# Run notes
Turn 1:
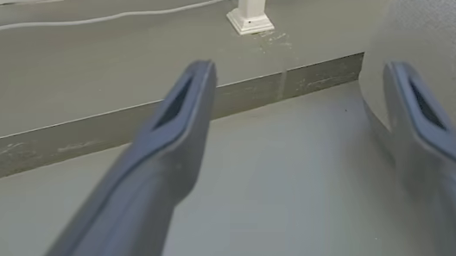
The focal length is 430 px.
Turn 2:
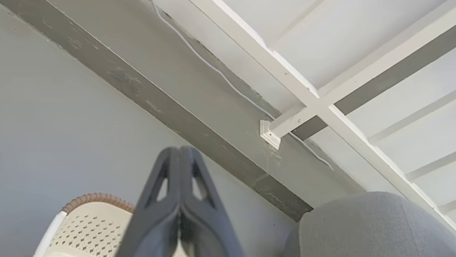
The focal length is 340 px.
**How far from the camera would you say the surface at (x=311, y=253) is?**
71.7 cm

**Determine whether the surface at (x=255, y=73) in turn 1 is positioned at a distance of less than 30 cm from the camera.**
no

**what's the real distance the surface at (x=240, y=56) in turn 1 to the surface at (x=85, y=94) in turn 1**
25.7 cm

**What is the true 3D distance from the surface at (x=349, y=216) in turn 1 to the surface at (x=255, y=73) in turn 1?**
27.3 cm

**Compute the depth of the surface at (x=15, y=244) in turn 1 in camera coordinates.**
58.2 cm

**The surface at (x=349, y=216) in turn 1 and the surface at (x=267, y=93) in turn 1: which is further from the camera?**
the surface at (x=267, y=93) in turn 1

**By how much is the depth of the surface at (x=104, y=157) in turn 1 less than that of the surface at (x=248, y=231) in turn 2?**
14.8 cm

